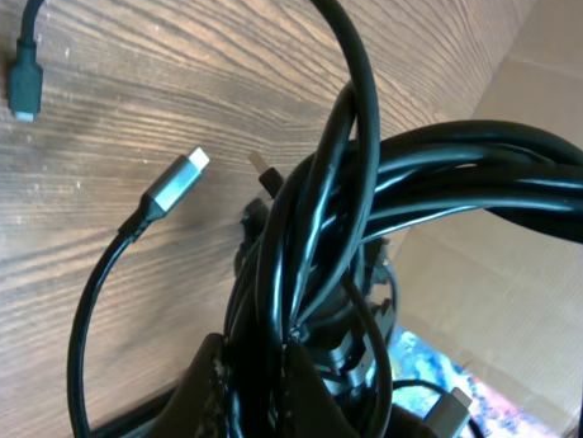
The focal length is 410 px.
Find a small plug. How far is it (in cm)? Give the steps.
Position in the image: (24, 84)
Edges: (25, 42), (25, 119)
Apparent size = 119 − 42 = 77 px
Real size ≈ 3.2 cm
Distance from the camera = focal length × real size / apparent size = 410 × 3.2 / 77 = 17.0 cm
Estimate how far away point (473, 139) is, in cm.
8.7
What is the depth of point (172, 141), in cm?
25.8
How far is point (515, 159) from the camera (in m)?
0.086
